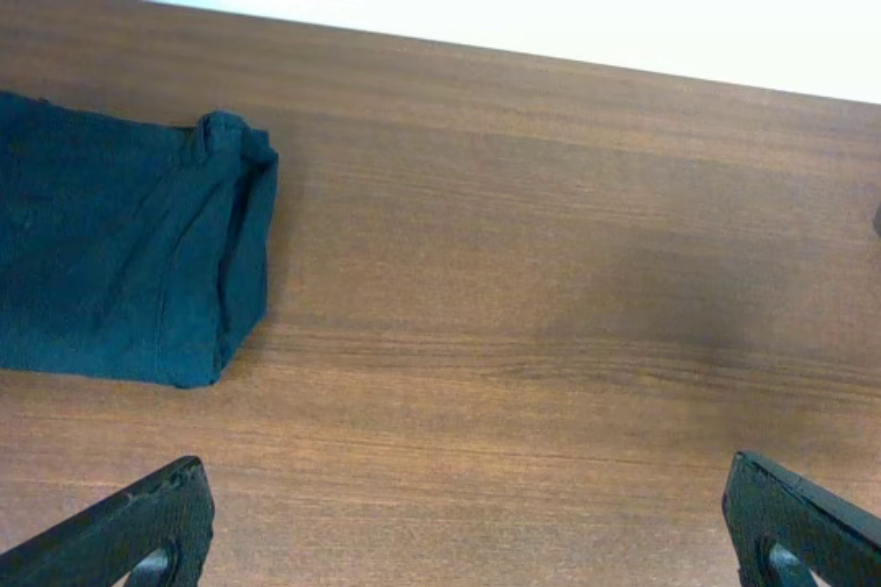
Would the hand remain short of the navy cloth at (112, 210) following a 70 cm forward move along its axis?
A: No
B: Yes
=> A
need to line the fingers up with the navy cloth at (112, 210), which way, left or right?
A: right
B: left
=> B
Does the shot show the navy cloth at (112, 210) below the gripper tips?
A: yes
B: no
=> B
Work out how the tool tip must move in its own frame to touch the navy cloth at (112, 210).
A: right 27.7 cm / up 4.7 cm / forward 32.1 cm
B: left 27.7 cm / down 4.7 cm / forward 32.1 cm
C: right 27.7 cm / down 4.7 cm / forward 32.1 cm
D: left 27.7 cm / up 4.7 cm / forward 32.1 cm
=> B
